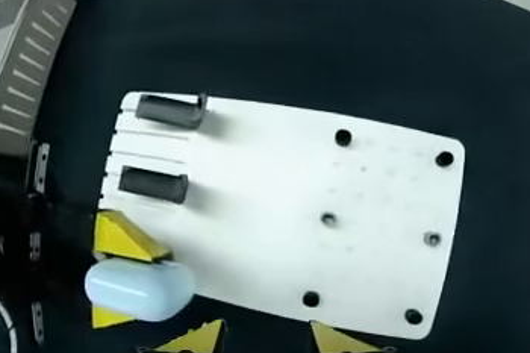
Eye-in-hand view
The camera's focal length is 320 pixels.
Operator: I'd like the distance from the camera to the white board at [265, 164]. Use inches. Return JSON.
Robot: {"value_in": 9.5}
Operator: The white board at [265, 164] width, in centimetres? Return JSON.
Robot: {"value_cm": 15.7}
